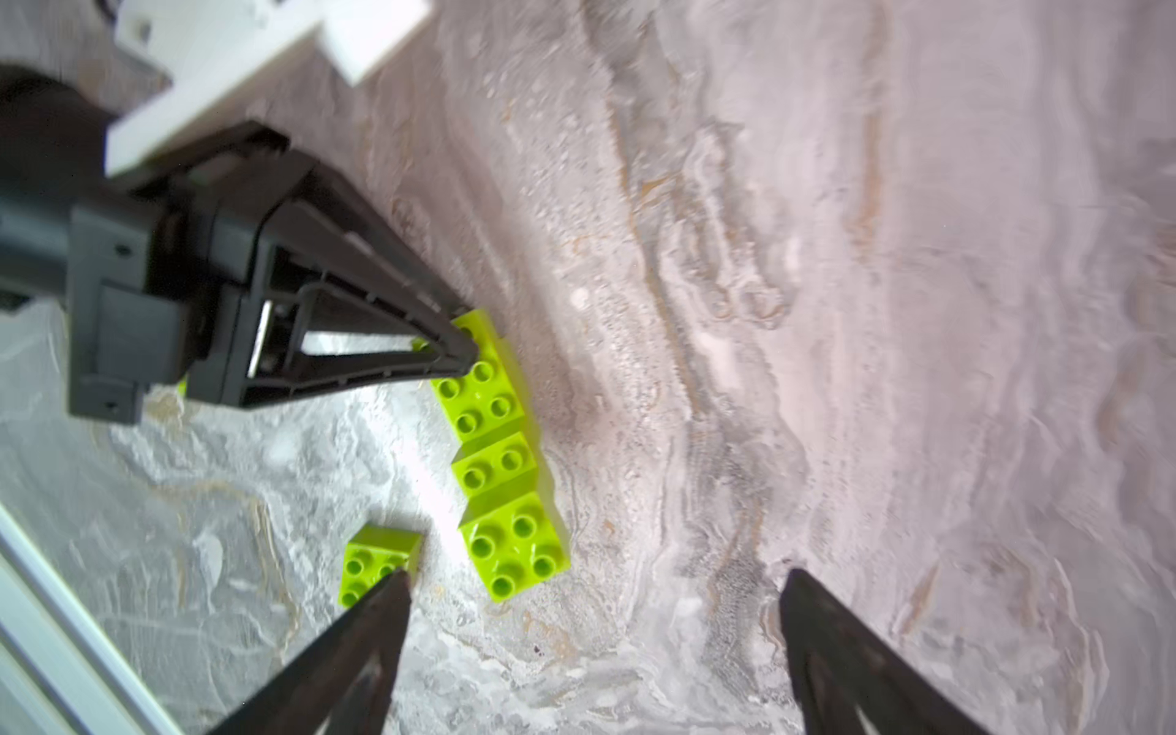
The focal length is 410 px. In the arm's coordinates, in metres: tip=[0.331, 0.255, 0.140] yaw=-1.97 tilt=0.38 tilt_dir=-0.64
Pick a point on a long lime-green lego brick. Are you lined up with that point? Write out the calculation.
Long lime-green lego brick: at (512, 524)
Spot straight below the gripper: (568, 434)
Error right in the image ≈ -0.024 m
Error up in the image ≈ -0.008 m
Image right, in the arm's axes = (cos(yaw), sin(yaw)) = (cos(-1.97), sin(-1.97)) = (-0.389, -0.921)
Image up, in the arm's axes = (-sin(yaw), cos(yaw)) = (0.921, -0.389)
Move = error right * image right + error up * image up = -0.024 * (-0.389, -0.921) + (-0.008) * (0.921, -0.389) = (0.002, 0.025) m
New position = tip + move = (0.331, 0.255) + (0.002, 0.025) = (0.333, 0.280) m
Distance to move = sqrt(0.002^2 + 0.025^2) = 0.025 m
Lined up (within 0.02 m)? 0.025 >= 0.02, so no
